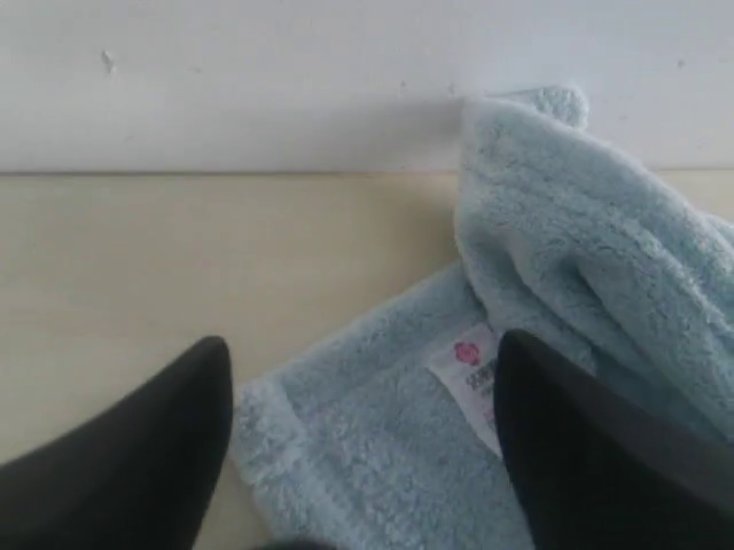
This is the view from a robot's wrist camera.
gripper pushed 100 millimeters where it points... still short of the label located at (465, 361)? Answer: no
Along the tool's pointing axis, how far past the tip is the towel located at (365, 447)? Answer: 31 millimeters or so.
For this frame, decide whether the end effector is aligned with the label located at (465, 361) to within 20 millimeters. Answer: no
